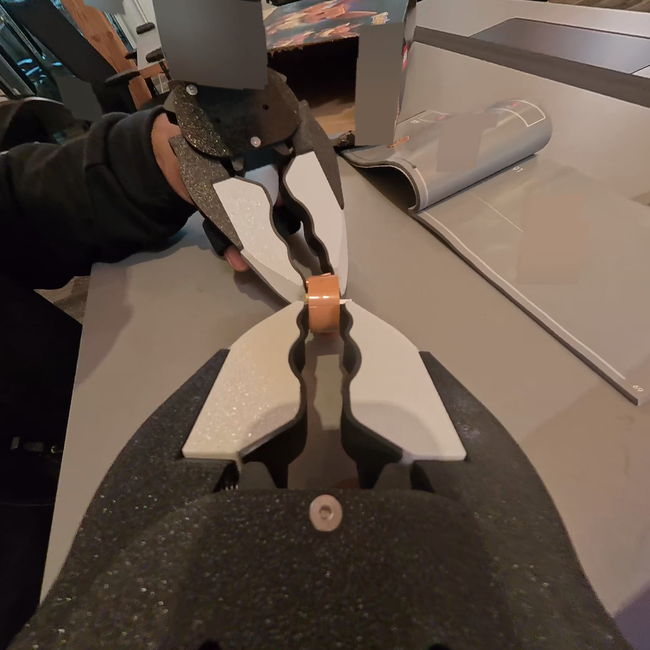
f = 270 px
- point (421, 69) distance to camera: 15.9 inches
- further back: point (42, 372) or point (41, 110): Point (41, 110)
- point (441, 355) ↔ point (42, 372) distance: 12.2 inches
